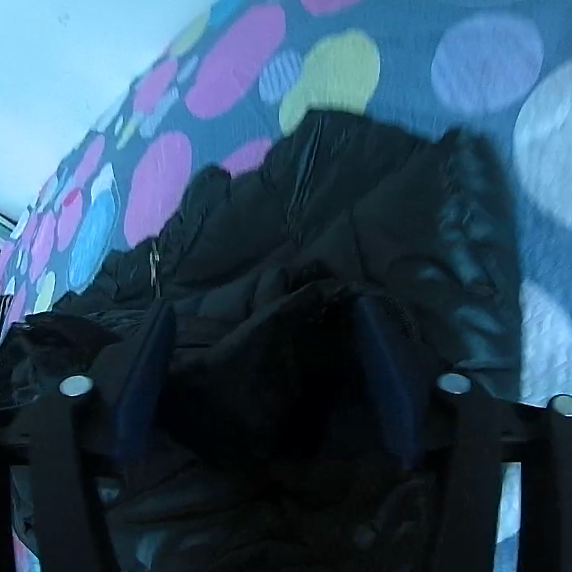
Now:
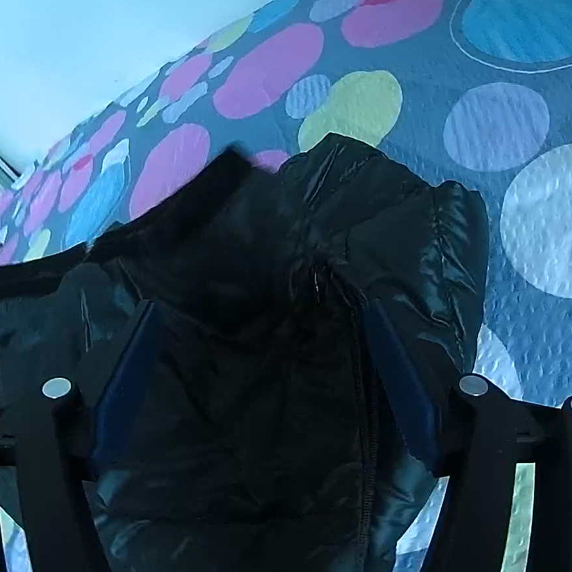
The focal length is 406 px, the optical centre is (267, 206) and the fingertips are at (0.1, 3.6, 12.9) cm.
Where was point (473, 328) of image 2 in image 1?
[515, 288]
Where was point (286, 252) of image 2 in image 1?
[289, 243]
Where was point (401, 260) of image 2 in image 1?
[419, 230]
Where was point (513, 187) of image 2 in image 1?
[521, 122]
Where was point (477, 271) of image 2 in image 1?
[505, 224]
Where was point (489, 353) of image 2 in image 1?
[536, 312]
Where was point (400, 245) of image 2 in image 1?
[413, 213]
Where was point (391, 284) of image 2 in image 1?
[414, 259]
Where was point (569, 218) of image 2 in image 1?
out of view
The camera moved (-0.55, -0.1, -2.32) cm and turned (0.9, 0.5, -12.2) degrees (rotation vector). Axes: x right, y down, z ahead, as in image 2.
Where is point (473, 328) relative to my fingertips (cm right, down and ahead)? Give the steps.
Match in image 1: (515, 288)
Lens distortion: too large to triangulate
Depth by eye ≈ 14.9 cm
Right of the camera ≈ 8.7 cm
Down from the camera ≈ 5.1 cm
From the fingertips = (right, down, depth) - fingertips = (8.7, 5.1, 14.9) - (0.1, 3.6, 12.9) = (8.6, 1.5, 2.0) cm
Is that point where the fingertips would close? no
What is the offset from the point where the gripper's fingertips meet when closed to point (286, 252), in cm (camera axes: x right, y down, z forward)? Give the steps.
Match in image 1: (289, 243)
Lens distortion: small
Corrected for the turn = (289, 243) rotated by (-0.9, -0.5, 12.2) degrees = (277, 253)
Parallax in x = 277 - 286 = -9 px, too small to triangulate
Depth by eye ≈ 21.3 cm
Right of the camera = (x - centre x) × depth / focal length = (286 - 267) × 21.3 / 406 = 1.0 cm
Down from the camera = (y - centre y) × depth / focal length = (252 - 206) × 21.3 / 406 = 2.4 cm
From the fingertips = (right, down, depth) - fingertips = (1.0, 2.4, 21.3) - (0.1, 3.6, 12.9) = (0.9, -1.2, 8.4) cm
Is that point where the fingertips would close? no
